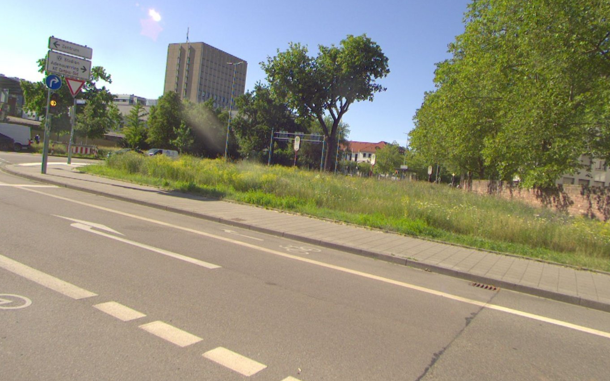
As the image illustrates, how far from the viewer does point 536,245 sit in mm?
12045

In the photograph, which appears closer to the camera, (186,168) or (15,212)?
(15,212)

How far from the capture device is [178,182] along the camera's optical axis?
1793cm

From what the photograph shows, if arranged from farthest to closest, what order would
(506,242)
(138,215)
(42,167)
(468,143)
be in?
1. (468,143)
2. (42,167)
3. (506,242)
4. (138,215)

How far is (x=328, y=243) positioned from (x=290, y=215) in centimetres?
381

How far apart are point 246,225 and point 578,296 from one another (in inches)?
279

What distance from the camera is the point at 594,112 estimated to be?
25.8 m

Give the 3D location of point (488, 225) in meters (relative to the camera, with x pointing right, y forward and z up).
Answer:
(5.32, 12.85, -0.97)

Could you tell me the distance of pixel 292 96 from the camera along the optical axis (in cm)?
2989

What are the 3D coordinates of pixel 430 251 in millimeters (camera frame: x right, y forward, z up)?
(2893, 10229, -1342)

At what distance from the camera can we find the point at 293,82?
97.7ft

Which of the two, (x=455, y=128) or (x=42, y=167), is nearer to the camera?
(x=42, y=167)

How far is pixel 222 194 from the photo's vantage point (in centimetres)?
1577

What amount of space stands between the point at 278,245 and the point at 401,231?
13.5 feet

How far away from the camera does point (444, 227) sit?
13173mm

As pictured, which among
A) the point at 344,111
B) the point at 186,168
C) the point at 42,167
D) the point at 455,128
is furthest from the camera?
the point at 455,128

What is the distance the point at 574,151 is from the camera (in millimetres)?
28401

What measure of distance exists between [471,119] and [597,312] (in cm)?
3283

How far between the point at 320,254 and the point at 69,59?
1434cm

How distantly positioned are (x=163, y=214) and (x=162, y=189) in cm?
522

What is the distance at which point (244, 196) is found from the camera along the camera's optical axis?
1566 cm

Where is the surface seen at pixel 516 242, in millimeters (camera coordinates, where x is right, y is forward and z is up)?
(5856, 12308, -1381)

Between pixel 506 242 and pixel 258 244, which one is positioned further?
pixel 506 242
